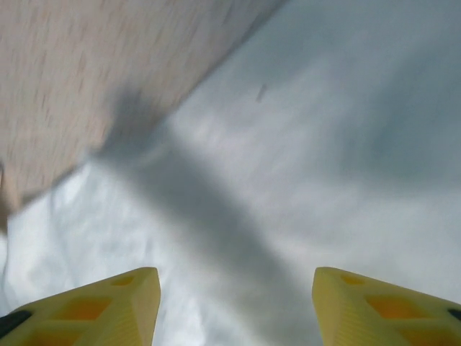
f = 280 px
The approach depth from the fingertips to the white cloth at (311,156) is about 4cm.
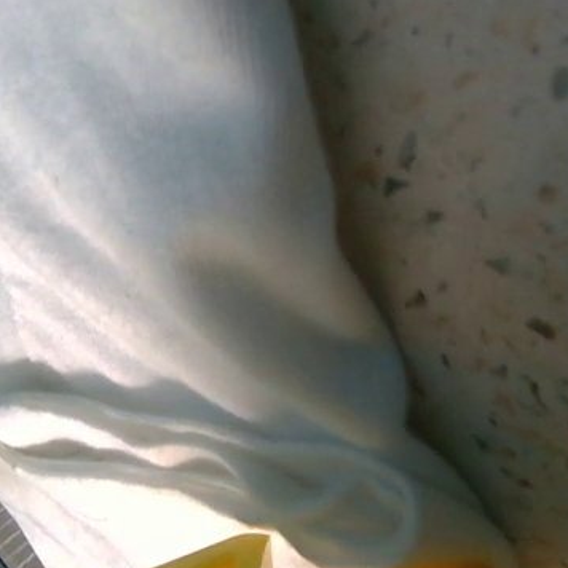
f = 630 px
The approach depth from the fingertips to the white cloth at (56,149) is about 2cm.
